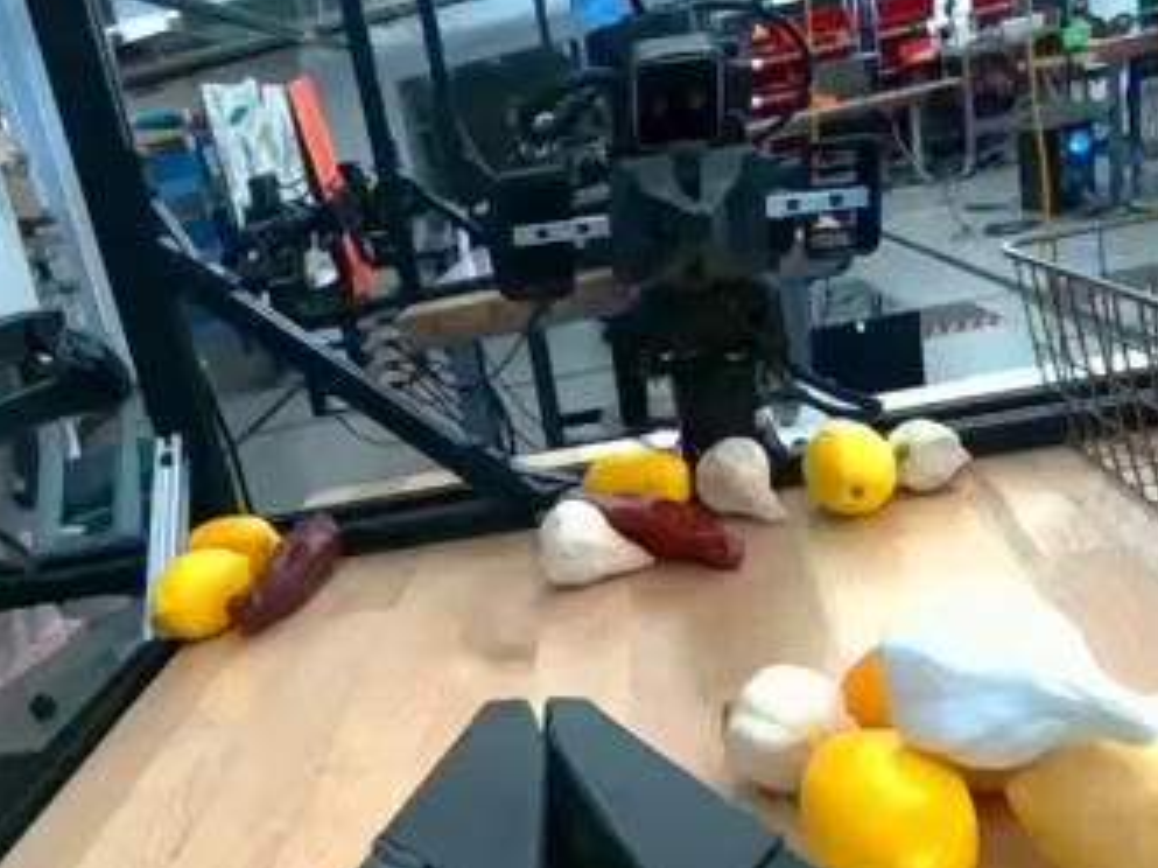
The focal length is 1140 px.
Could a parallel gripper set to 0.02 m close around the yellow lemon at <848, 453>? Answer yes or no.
no
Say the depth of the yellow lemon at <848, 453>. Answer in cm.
64.7 cm
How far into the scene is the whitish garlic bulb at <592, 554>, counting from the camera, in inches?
25.2 in
